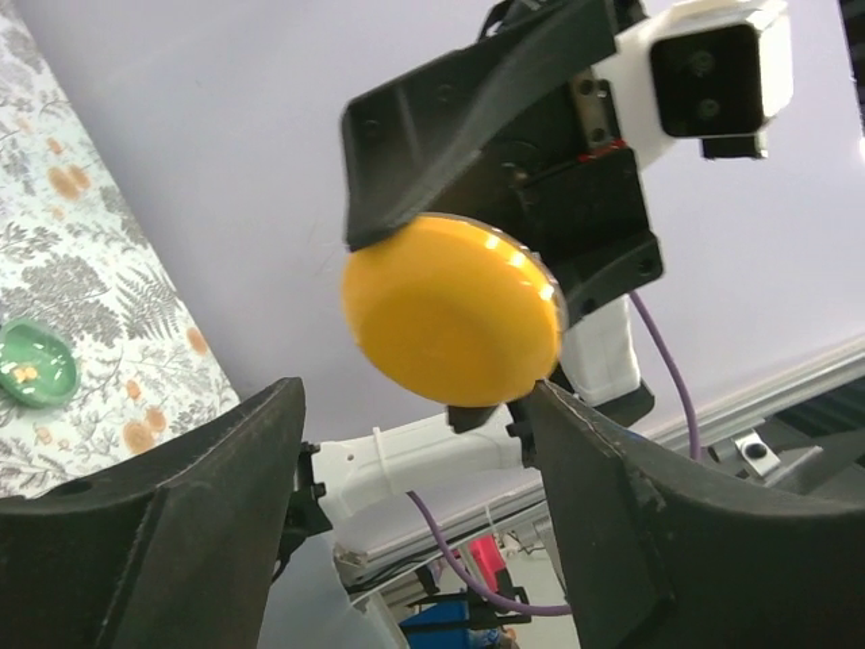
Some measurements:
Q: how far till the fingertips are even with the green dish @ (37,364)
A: 16.5 cm.
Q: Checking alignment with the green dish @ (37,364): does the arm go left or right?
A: Left.
